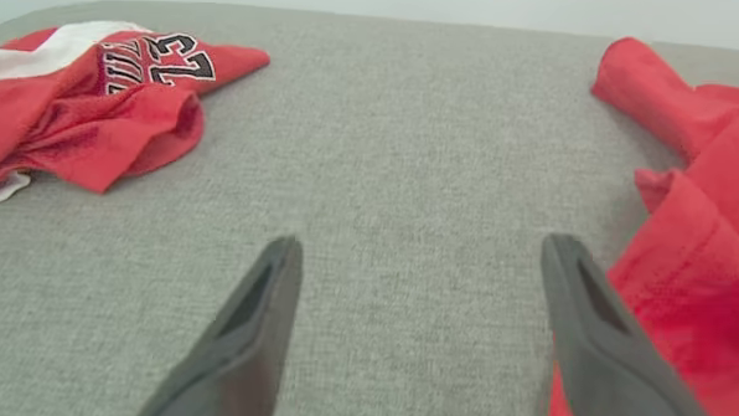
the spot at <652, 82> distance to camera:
29.7 cm
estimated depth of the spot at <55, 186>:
26.3 cm
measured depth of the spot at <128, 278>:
22.1 cm
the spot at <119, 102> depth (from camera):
26.8 cm
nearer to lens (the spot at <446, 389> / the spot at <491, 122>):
the spot at <446, 389>
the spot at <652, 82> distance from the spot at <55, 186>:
28.7 cm
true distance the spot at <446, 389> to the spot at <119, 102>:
18.8 cm
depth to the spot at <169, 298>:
21.4 cm
